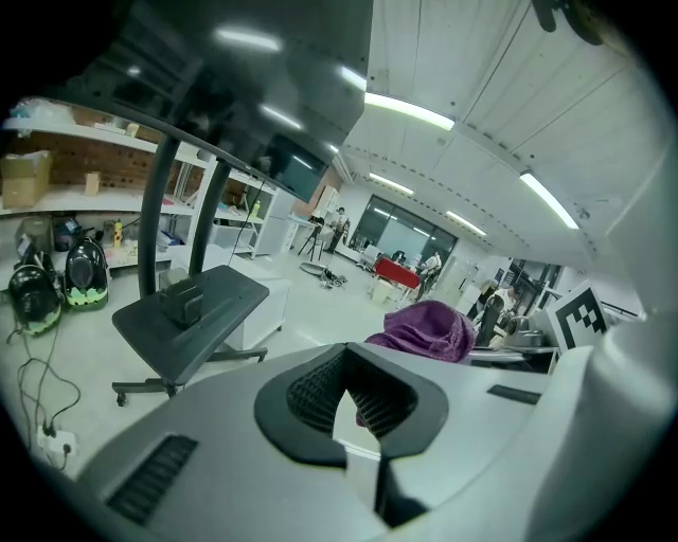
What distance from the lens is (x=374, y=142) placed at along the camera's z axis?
282.9cm

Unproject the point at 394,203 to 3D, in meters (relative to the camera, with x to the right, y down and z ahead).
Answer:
(1.723, -2.067, 4.920)

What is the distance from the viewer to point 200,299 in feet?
0.999

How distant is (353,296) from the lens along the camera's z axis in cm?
268.8

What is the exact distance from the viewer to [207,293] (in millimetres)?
406

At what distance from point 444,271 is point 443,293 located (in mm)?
724

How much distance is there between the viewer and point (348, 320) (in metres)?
1.936

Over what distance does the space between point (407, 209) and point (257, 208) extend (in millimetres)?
4541

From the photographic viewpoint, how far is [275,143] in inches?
15.14

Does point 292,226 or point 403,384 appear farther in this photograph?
point 292,226

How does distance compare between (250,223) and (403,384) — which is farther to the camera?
(250,223)

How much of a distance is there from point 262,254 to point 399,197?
4540 mm

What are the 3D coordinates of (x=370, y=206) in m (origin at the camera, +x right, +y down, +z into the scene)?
(0.934, -1.983, 5.084)

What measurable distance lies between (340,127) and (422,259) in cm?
492.2

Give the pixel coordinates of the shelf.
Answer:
(191, 318)

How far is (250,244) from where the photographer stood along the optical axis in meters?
2.117

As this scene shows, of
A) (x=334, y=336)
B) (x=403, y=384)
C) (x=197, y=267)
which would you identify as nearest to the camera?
(x=403, y=384)

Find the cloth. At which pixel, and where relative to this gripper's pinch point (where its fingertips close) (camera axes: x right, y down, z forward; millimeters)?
[423,328], offset (69, 6, 27)

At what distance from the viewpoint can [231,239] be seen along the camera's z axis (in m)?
1.698
